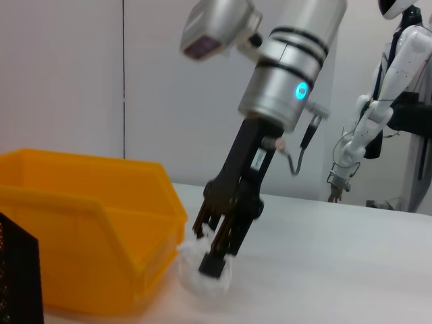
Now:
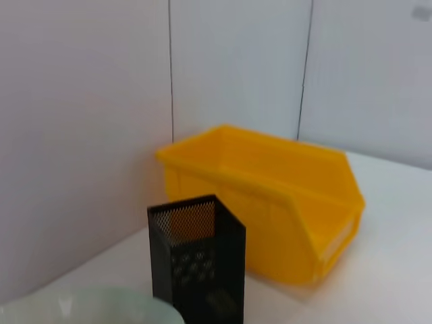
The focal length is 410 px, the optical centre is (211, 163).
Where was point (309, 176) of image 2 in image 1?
[128, 194]
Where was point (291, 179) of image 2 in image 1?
[109, 200]
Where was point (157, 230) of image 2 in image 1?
out of view
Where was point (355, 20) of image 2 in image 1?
[165, 53]
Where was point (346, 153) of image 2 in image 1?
[172, 183]
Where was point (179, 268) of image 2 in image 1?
out of view
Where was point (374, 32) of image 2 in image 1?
[184, 64]
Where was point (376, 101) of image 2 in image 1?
[194, 130]
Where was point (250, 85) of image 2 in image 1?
[60, 110]
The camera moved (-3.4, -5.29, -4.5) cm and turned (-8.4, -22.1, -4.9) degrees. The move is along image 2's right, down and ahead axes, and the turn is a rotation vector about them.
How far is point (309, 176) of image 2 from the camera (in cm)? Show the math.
Same point in image 1: (128, 194)
Lens distortion: small
Corrected for the turn = (128, 194) rotated by (8.4, 22.1, 4.9) degrees = (289, 133)
Disparity in y = 133 − 176 = -43 px
Pixels from centre = 133 − 163 = -30 px
Depth = (focal length × move down − pixels from centre × move ahead) ÷ disparity = (410 × (-5.29) − (-30) × (-4.5)) ÷ (-43) = (-2168.9 − 135) ÷ (-43) = -2303.9 ÷ (-43) = 53.6 cm
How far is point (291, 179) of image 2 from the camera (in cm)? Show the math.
Same point in image 1: (109, 200)
Lens distortion: small
Corrected for the turn = (109, 200) rotated by (8.4, 22.1, 4.9) degrees = (270, 137)
Disparity in y = 137 − 179 = -42 px
Pixels from centre = 137 − 163 = -26 px
Depth = (focal length × move down − pixels from centre × move ahead) ÷ disparity = (410 × (-5.29) − (-26) × (-4.5)) ÷ (-42) = (-2168.9 − 117) ÷ (-42) = -2285.9 ÷ (-42) = 54.4 cm
